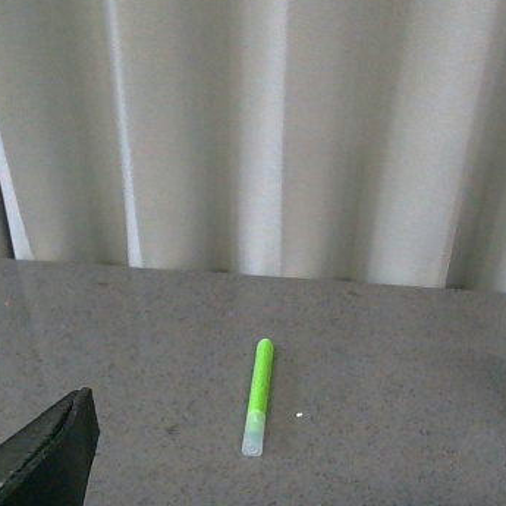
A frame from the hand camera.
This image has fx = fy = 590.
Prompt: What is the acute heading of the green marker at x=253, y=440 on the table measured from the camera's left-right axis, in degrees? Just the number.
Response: 85

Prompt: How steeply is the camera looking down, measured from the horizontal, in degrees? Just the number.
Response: 27

